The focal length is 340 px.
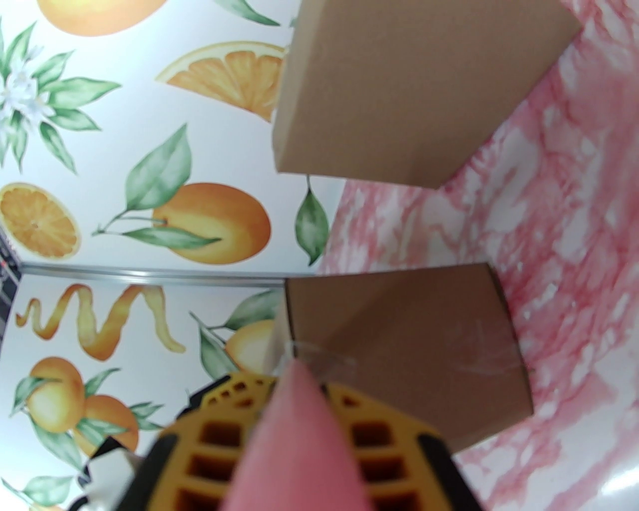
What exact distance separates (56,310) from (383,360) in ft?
3.04

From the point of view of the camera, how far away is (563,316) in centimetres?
15.7

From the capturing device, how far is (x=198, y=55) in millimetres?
443

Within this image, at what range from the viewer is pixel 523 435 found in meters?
0.17

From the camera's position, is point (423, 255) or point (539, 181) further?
point (423, 255)

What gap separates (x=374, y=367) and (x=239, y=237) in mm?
635

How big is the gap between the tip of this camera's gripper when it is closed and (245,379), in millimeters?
131

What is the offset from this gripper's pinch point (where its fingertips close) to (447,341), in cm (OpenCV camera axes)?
(9.8, 1.9, 11.1)

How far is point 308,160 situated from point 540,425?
10.99 inches

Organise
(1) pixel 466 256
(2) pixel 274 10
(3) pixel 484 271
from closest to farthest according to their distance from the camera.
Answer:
(3) pixel 484 271 < (1) pixel 466 256 < (2) pixel 274 10

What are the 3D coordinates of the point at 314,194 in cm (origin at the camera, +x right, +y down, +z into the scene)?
(3.1, -9.7, 69.8)

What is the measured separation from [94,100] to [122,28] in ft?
0.49

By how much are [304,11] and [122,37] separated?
1.332ft

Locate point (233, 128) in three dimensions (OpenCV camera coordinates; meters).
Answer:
(-0.117, -0.198, 0.561)

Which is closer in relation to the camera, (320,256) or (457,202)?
(457,202)

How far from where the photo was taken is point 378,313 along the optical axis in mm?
208

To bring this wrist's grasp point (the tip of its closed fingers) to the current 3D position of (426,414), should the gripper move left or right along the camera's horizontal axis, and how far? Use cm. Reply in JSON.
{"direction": "right", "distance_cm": 7.6}

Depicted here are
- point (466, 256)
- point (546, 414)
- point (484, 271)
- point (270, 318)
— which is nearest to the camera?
point (546, 414)

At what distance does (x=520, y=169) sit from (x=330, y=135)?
0.488 ft

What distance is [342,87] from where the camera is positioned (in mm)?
190

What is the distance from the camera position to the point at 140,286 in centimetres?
84.2

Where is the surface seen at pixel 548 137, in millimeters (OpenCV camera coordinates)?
(173, -71, 169)

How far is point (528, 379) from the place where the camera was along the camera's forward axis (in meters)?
0.18

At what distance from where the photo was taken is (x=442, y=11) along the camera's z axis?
0.428ft

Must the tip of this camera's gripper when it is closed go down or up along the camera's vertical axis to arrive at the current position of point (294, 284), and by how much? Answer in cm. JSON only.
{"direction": "up", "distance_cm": 2.1}

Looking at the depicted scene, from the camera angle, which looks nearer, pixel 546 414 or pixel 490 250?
pixel 546 414

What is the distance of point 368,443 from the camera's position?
0.201ft
